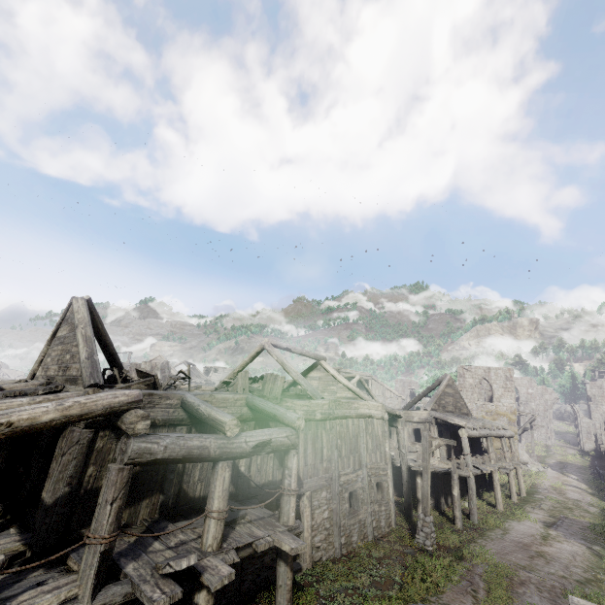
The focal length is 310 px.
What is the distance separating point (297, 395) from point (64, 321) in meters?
9.25

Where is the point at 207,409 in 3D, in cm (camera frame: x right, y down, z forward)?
(-246, 280, 803)

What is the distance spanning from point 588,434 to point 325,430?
58.1m

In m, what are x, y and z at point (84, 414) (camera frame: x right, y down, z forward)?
(-3.87, 2.01, 5.53)

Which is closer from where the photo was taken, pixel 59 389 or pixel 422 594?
pixel 59 389

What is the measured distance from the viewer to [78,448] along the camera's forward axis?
687 cm

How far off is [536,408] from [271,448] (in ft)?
205

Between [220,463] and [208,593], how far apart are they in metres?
2.33

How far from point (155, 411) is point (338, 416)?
27.2ft

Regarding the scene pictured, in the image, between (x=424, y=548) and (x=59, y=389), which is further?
(x=424, y=548)

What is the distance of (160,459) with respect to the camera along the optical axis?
6089 mm

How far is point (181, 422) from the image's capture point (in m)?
8.67

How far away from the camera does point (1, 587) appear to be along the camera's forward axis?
5.22 metres

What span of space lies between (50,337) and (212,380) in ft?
207

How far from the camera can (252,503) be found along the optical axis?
369 inches

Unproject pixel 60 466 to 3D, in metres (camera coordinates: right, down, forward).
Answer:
(-5.21, 3.56, 6.69)

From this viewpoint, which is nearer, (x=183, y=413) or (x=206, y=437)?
(x=206, y=437)

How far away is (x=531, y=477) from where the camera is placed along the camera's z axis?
3175 cm

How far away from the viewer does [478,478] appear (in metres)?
25.5

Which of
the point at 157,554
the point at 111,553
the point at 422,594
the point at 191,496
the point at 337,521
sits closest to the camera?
the point at 111,553

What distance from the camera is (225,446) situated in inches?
281

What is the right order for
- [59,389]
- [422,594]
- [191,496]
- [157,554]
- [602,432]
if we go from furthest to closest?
[602,432] → [422,594] → [191,496] → [59,389] → [157,554]

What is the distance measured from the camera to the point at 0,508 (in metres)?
7.42
